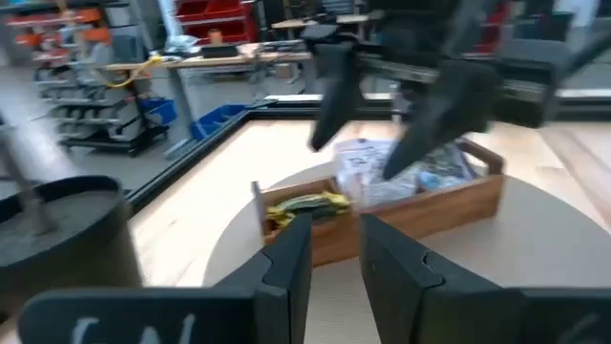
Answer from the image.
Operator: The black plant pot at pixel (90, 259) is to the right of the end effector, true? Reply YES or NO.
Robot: NO
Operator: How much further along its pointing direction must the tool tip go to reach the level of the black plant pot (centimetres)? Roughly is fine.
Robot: 9 cm
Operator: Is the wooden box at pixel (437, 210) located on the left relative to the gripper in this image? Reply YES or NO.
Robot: NO
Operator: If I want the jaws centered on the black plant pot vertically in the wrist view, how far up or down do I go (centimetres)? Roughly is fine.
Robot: Down by 8 cm
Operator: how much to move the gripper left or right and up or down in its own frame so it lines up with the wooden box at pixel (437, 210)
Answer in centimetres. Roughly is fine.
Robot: Right by 11 cm, down by 8 cm
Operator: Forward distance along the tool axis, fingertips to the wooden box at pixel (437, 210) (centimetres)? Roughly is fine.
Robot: 17 cm
